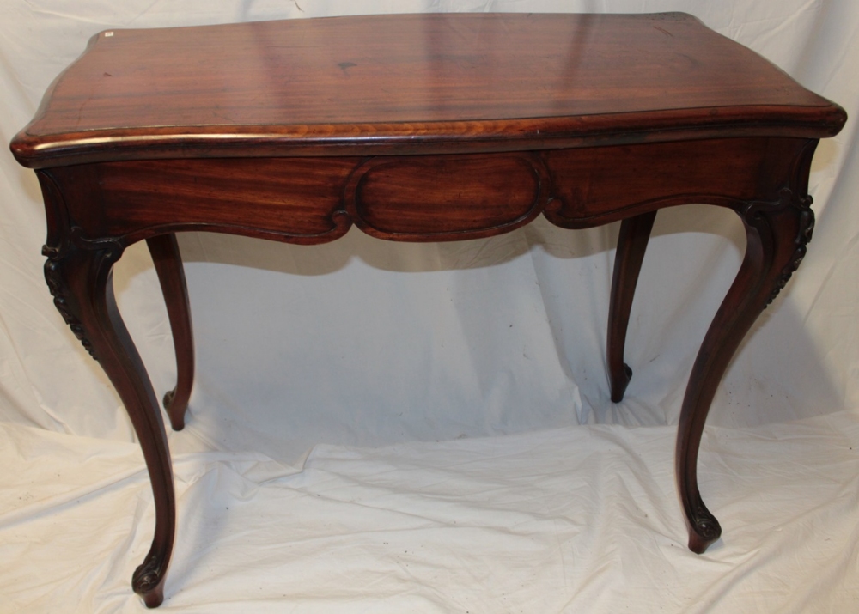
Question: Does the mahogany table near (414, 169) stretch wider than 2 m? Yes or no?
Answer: no

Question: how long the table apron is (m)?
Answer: A ruler laid along the table apron would read about 0.87 m.

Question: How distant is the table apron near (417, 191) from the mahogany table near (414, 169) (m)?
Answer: The Euclidean distance from the mahogany table near (414, 169) to the table apron near (417, 191) measures 0.03 m.

